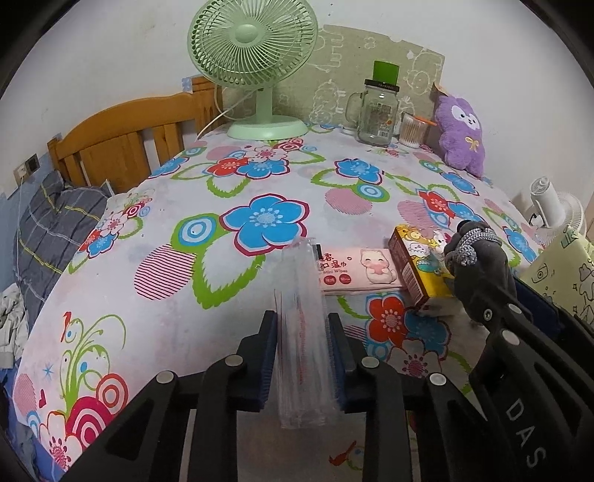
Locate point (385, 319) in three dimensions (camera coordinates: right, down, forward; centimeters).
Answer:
(5.9, 4.1, 14.5)

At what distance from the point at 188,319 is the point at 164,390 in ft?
0.284

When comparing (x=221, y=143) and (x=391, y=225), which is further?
(x=221, y=143)

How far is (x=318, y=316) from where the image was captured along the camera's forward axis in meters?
0.112

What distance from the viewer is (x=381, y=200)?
0.252m

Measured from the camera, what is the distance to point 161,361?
0.372 feet

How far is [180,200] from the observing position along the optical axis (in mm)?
233

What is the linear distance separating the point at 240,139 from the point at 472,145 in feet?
1.664

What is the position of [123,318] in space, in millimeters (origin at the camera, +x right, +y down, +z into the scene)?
(-132, 44, 129)

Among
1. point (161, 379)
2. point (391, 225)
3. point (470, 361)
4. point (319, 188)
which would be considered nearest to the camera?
point (161, 379)

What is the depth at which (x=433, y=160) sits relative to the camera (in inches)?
15.93

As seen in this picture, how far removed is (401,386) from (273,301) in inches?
4.16

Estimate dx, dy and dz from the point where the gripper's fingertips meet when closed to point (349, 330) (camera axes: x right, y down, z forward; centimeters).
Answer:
(3.2, 1.0, 0.8)

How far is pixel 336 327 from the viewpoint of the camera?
10.1 cm

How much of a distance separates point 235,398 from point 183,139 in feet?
2.332

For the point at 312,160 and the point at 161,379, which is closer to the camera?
the point at 161,379

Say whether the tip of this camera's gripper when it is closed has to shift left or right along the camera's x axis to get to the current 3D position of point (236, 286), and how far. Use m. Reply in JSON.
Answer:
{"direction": "left", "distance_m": 0.044}

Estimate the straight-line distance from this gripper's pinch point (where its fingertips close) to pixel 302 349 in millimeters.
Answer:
33

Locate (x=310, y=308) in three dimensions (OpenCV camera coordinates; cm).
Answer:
(0.6, 2.5, 11.5)

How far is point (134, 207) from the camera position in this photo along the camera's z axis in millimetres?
222

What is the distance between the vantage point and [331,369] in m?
0.091

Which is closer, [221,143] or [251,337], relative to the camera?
[251,337]

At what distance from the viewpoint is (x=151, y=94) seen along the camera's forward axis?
431 millimetres

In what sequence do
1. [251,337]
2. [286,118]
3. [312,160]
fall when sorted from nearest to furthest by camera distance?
[251,337] < [312,160] < [286,118]

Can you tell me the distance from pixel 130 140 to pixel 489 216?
938mm

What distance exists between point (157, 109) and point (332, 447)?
29.88 inches

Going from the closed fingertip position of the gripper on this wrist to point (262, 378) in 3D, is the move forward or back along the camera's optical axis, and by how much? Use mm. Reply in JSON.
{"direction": "back", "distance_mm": 59}
